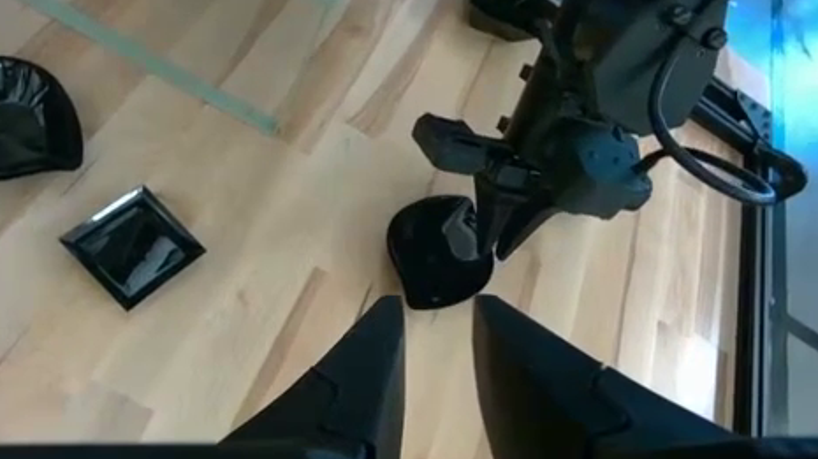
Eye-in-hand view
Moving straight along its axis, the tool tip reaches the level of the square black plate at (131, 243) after 9 in.
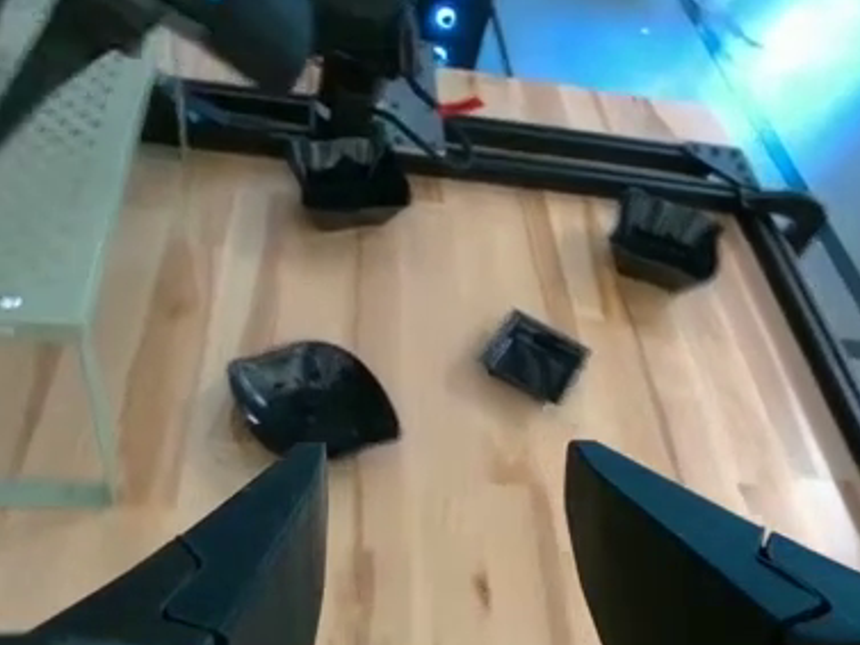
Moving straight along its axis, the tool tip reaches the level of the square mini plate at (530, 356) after 15 in.
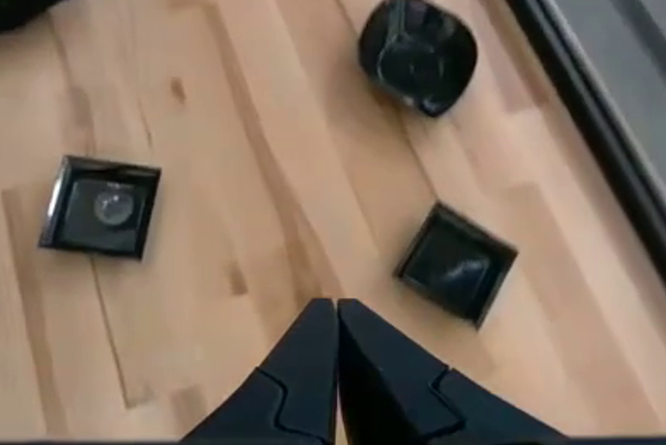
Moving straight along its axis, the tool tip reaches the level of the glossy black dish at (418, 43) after 13 in.
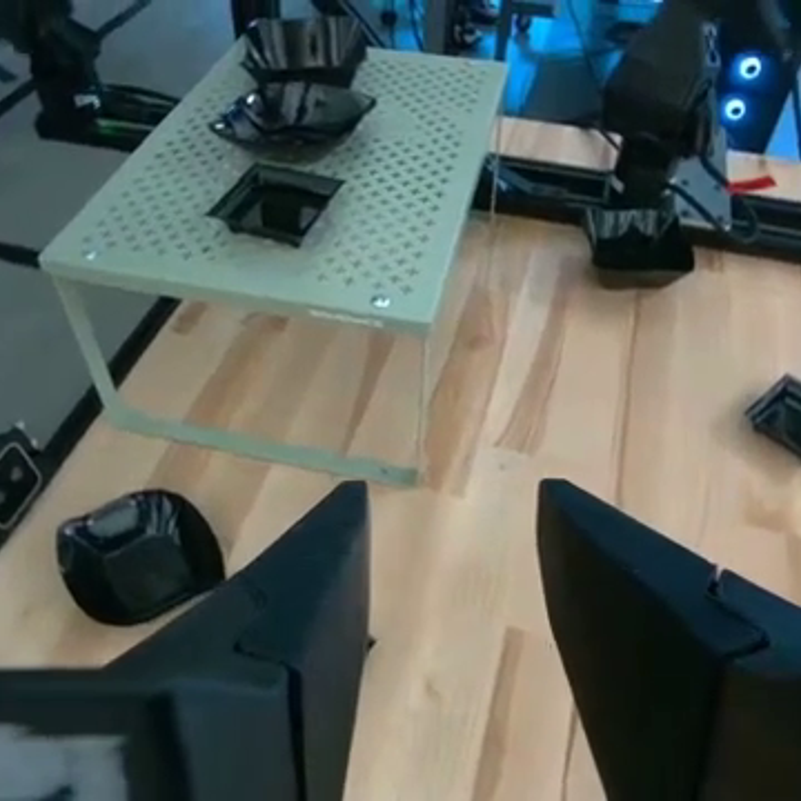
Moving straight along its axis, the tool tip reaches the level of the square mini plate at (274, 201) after 14 in.
